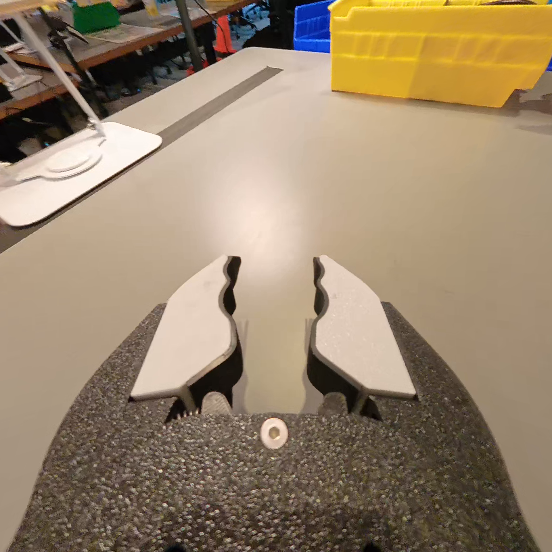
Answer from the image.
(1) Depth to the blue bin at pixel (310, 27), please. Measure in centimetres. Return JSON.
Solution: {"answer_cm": 59.4}
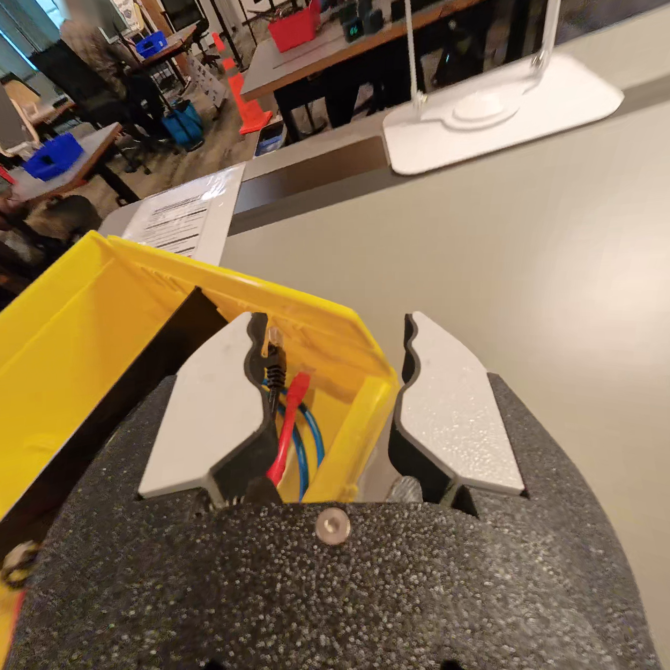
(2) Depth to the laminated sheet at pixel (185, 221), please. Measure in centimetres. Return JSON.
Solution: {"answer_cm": 43.3}
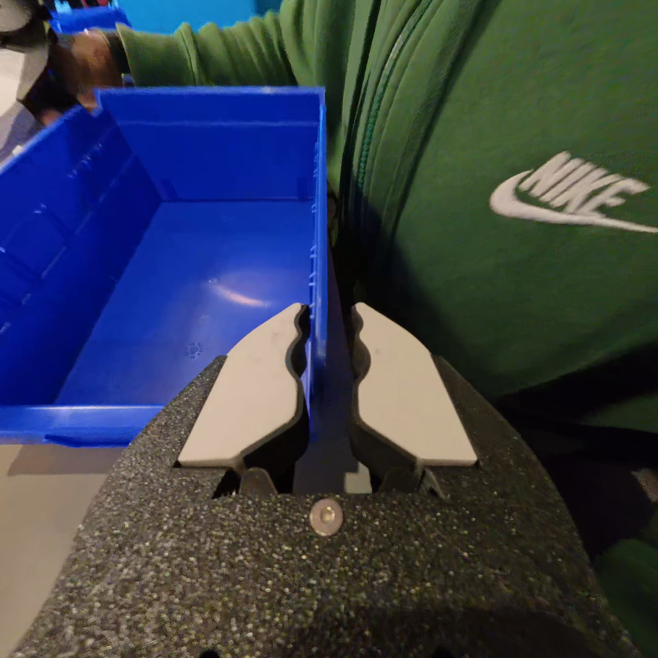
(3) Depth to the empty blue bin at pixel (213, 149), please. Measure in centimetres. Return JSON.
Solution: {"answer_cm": 28.8}
